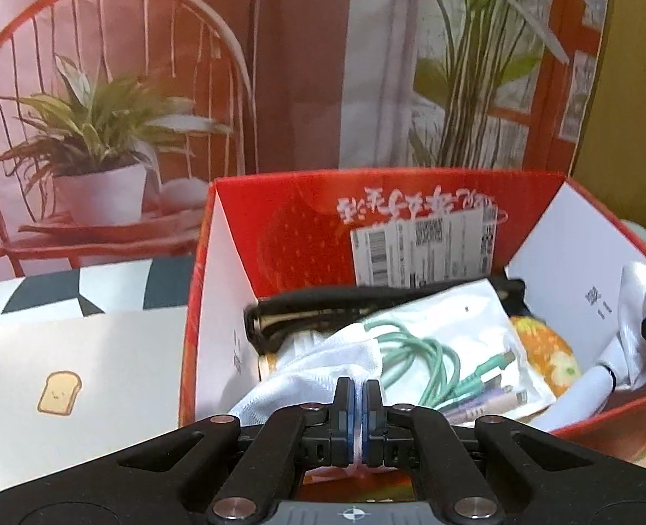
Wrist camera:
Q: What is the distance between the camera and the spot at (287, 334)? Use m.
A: 0.282 m.
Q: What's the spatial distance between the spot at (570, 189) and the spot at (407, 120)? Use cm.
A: 26.4 cm.
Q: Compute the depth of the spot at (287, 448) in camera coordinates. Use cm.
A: 8.1 cm.
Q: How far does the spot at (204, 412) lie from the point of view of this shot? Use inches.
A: 6.0 in.
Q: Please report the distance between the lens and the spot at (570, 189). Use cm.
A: 31.2 cm.
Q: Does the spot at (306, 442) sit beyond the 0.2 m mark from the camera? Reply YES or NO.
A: NO.
